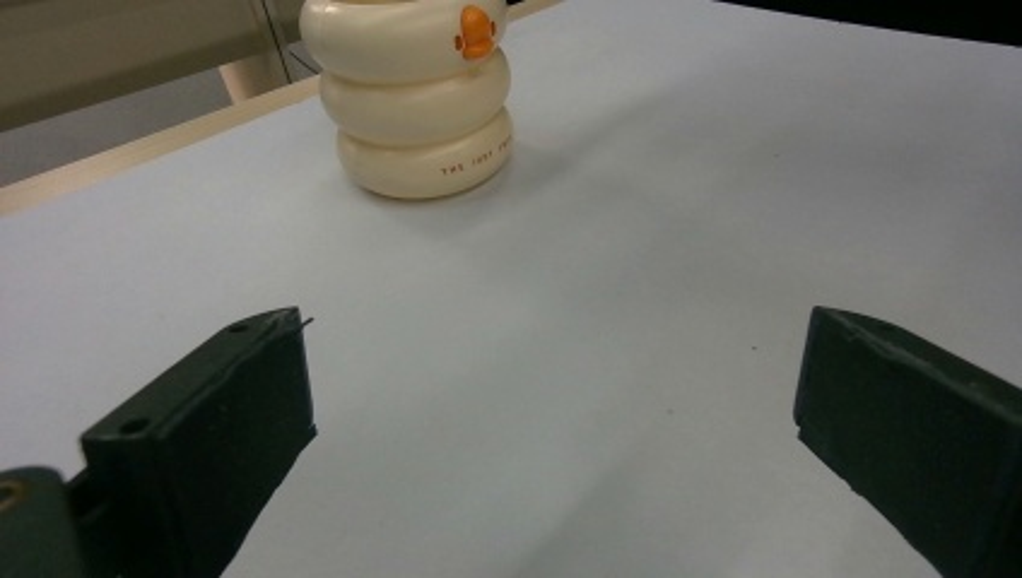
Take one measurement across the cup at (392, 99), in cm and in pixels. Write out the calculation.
Actual size ≈ 9.4 cm
Edge pixels: (321, 99), (504, 99)
Size in pixels = 504 − 321 = 183 px
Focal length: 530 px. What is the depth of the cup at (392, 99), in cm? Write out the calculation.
Distance from the camera = focal length × actual size ÷ size in pixels = 530 × 9.4 ÷ 183 = 27.2 cm
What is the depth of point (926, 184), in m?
0.280
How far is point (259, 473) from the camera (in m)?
0.078
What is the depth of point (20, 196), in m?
0.367
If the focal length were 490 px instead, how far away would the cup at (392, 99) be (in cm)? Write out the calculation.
Distance from the camera = focal length × actual size ÷ size in pixels = 490 × 9.4 ÷ 183 = 25.2 cm
